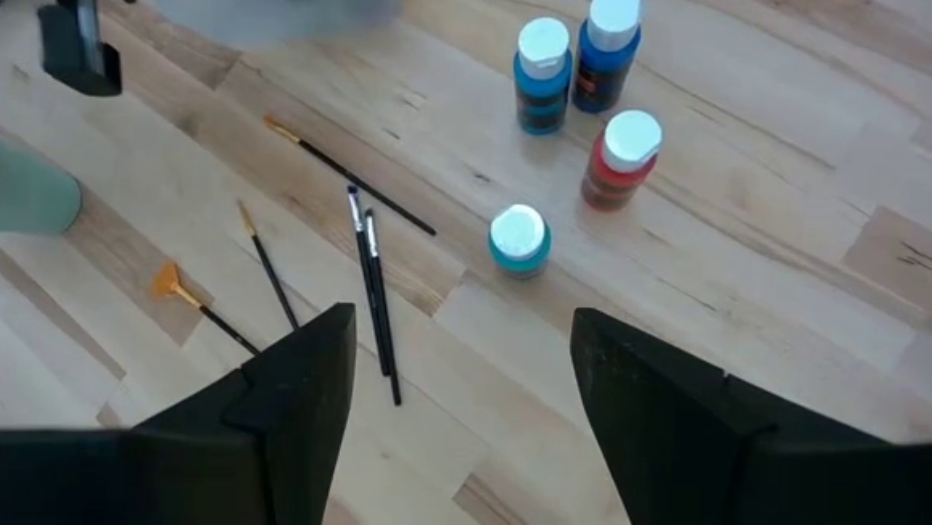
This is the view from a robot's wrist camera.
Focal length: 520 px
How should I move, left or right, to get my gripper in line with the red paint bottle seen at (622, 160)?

Right

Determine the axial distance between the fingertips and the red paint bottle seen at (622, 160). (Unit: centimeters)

16.2 cm

